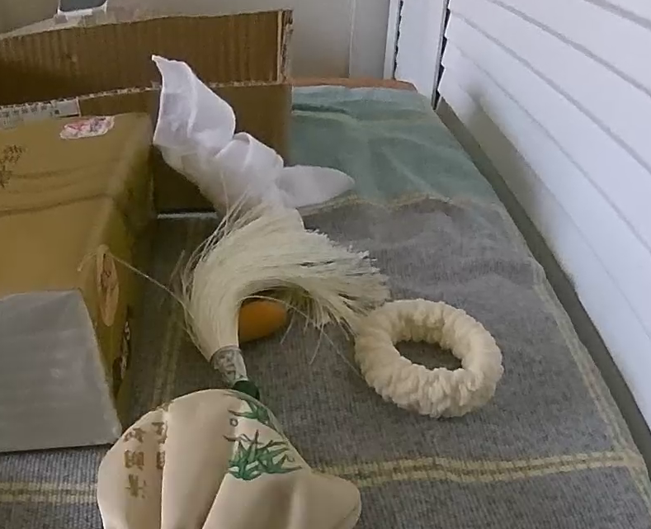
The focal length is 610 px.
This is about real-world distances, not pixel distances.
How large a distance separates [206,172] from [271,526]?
5.92 inches

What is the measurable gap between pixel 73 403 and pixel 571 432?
15.1 cm

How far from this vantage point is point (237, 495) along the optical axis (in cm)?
12.0

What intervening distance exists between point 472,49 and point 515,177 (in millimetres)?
130

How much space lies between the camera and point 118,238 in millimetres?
182

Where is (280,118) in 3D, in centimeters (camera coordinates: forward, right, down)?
(26.4, -1.9, -6.4)

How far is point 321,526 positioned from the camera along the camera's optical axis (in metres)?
0.124

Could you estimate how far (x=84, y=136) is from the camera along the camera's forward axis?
0.710 ft

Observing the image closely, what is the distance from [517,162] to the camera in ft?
1.101

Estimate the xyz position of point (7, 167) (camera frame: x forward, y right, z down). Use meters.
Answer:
(0.195, -0.110, -0.039)

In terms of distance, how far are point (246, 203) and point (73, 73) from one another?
21.1 centimetres

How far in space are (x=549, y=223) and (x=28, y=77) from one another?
33.0 centimetres

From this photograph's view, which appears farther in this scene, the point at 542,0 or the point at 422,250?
the point at 542,0

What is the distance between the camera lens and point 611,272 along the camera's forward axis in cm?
23.0

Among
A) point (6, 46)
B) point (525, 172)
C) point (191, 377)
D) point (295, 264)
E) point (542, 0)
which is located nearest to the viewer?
point (191, 377)

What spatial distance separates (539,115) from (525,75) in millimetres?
32

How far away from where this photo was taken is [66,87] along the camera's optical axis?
0.371 metres

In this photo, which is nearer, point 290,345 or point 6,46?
point 290,345

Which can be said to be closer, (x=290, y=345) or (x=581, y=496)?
(x=581, y=496)

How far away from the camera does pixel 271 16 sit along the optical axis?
14.11 inches

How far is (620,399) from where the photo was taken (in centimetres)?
20.4

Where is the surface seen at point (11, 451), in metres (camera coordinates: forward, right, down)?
(0.164, -0.096, 0.053)

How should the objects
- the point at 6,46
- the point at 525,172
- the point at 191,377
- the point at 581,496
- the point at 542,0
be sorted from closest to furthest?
the point at 581,496
the point at 191,377
the point at 542,0
the point at 525,172
the point at 6,46
